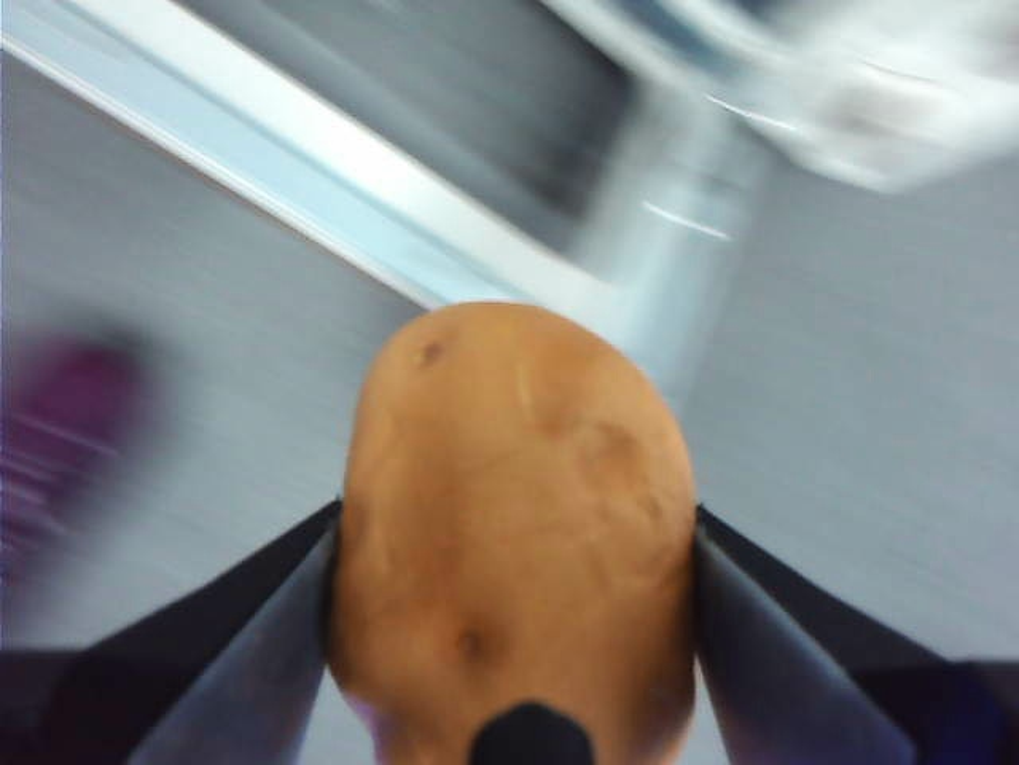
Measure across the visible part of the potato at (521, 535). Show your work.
Actual size ≈ 5.5 cm
Edges: (341, 532), (691, 538)
Size in the image = √((691 − 341)² + (538 − 532)²) = 350 px
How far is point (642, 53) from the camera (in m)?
0.318
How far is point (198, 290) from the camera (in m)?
0.260
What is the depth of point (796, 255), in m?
0.361
